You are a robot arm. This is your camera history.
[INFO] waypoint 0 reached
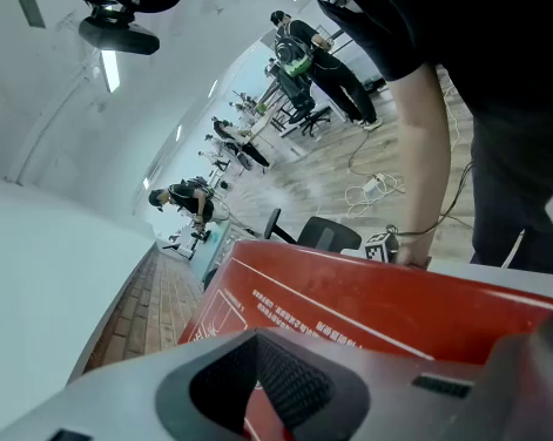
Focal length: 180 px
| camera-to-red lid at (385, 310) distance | 7 cm. |
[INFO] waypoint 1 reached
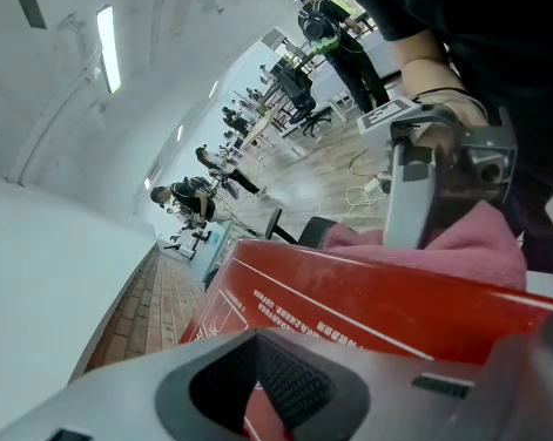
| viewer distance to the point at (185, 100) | 285 cm. |
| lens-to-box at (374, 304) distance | 8 cm. |
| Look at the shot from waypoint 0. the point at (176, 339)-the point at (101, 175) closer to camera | The point at (176, 339). |
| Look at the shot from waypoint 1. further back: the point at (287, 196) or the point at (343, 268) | The point at (287, 196). |
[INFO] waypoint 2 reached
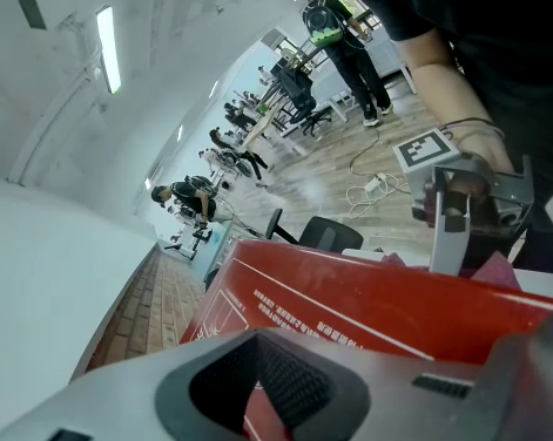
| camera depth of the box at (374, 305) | 8 cm. |
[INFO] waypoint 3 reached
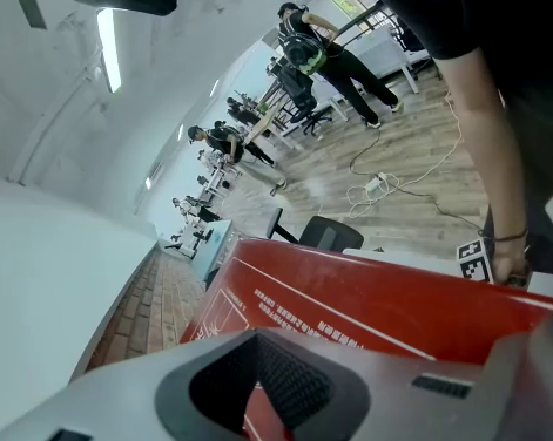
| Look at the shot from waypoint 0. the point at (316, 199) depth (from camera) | 221 cm. |
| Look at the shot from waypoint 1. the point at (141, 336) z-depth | 44 cm. |
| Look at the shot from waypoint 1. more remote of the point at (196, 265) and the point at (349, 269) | The point at (196, 265). |
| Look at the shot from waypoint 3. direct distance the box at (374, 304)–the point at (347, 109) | 364 cm. |
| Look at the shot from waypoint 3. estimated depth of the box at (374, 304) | 8 cm. |
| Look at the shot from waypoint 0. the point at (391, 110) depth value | 209 cm. |
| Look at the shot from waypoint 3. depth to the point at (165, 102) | 262 cm. |
